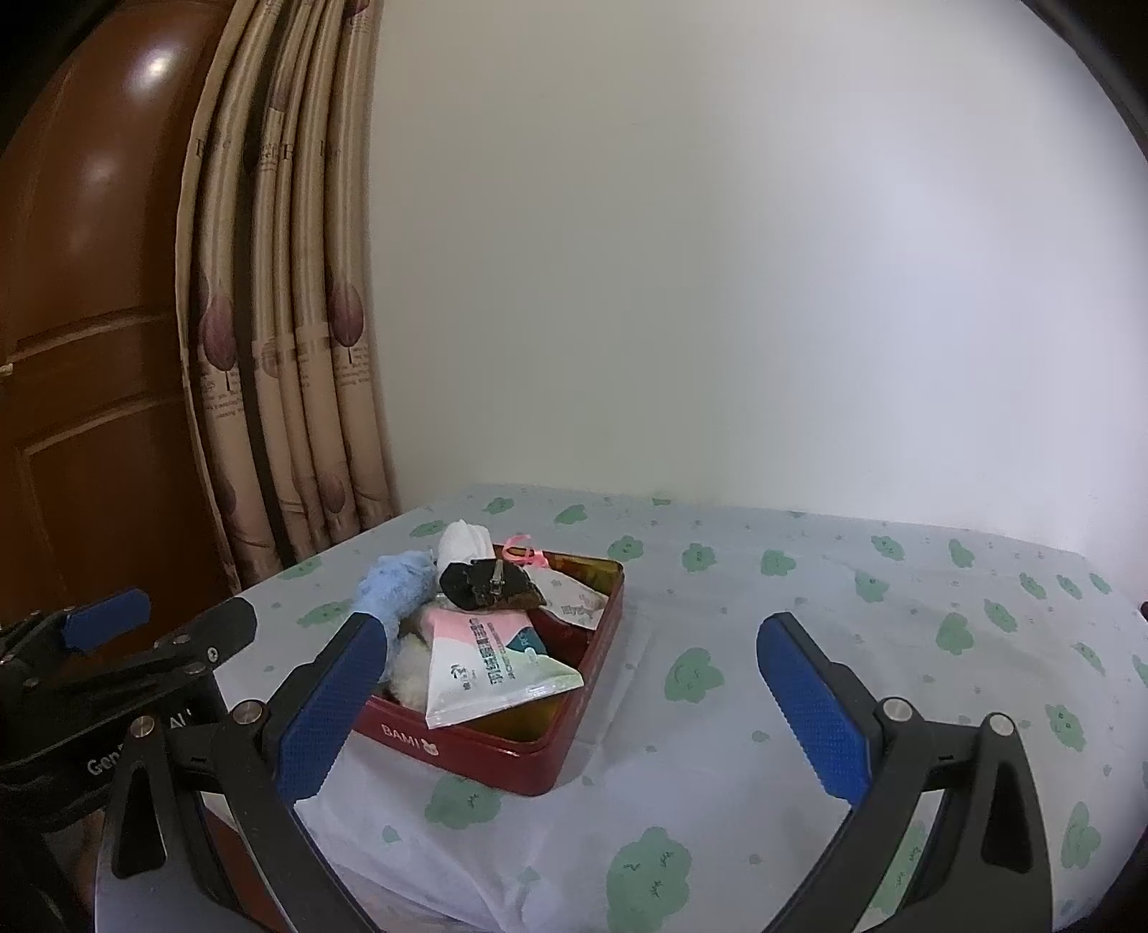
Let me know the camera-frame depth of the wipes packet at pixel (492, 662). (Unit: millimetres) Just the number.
243
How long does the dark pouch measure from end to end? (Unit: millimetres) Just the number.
65
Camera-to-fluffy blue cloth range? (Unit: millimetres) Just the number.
288
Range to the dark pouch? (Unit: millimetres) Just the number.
291
